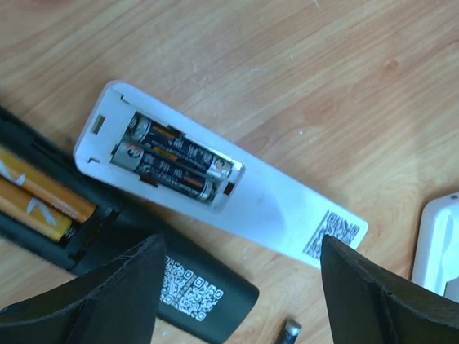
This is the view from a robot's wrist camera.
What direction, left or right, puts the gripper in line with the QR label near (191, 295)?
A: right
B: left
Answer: B
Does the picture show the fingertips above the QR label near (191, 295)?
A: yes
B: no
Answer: A
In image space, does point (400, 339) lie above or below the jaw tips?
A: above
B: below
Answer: B
